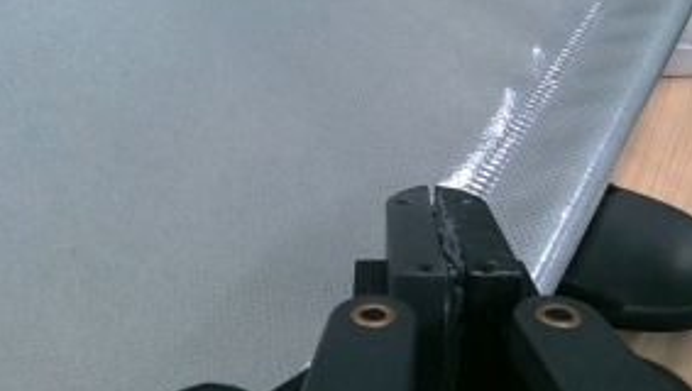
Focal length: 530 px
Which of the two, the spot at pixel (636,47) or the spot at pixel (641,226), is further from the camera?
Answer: The spot at pixel (641,226), I'd say.
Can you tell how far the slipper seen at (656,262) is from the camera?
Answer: About 28.1 centimeters.
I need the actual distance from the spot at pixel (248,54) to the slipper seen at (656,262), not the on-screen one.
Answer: I get 24.0 centimeters.
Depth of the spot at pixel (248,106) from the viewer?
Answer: I'd estimate 18.7 centimeters.
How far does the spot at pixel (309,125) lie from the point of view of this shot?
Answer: Approximately 18.5 centimeters.
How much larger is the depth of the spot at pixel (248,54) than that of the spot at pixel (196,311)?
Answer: It's 4.6 centimeters deeper.
